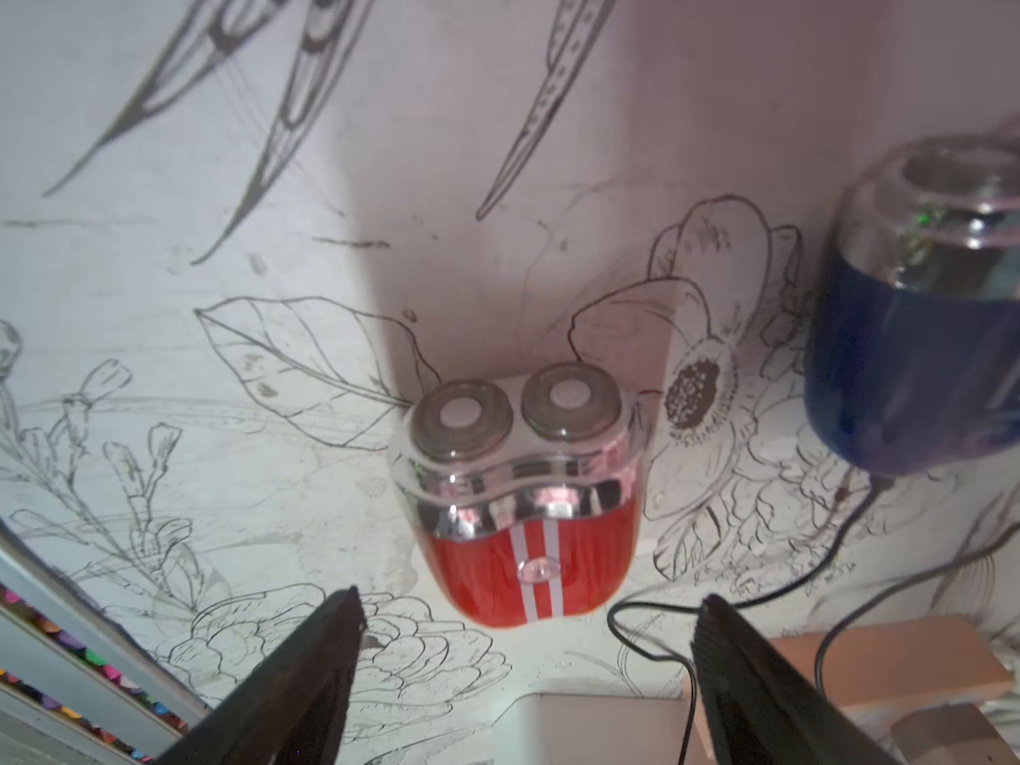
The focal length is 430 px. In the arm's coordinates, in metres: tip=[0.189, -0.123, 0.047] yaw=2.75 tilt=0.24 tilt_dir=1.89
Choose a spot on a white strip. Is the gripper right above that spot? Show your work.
White strip: pixel (547, 524)
Going straight down, the gripper lands at: (526, 587)
Offset right in the image ≈ 0.004 m
Offset up in the image ≈ 0.023 m
Image right, in the arm's axes = (cos(yaw), sin(yaw)) = (cos(2.75), sin(2.75)) = (-0.924, 0.382)
Image up, in the arm's axes = (-sin(yaw), cos(yaw)) = (-0.382, -0.924)
Move = offset right × image right + offset up × image up = 0.004 × (-0.924, 0.382) + 0.023 × (-0.382, -0.924) = (-0.012, -0.020) m
Target = tip + move = (0.189, -0.123) + (-0.012, -0.020) = (0.177, -0.143) m
Distance to move = √((-0.012)² + (-0.020)²) = 0.023 m
Lined up (within 0.02 m)? 0.023 ≥ 0.02, so no
